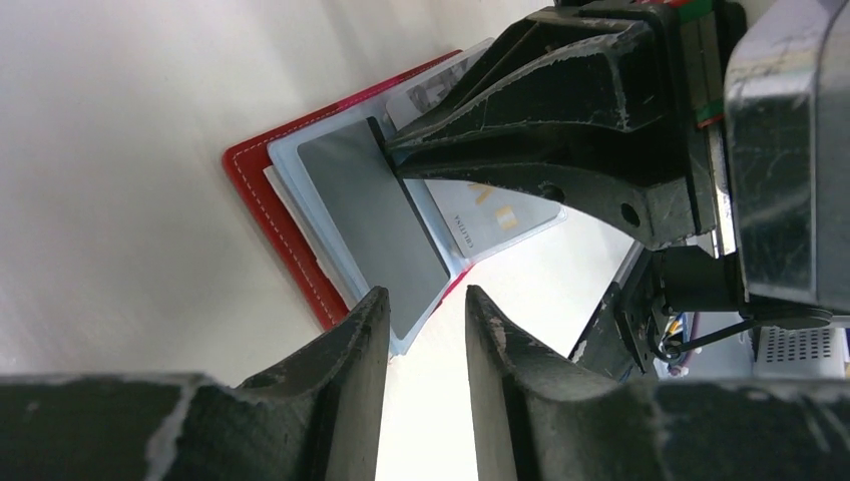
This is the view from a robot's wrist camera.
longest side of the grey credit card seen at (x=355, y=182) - 8.6 centimetres
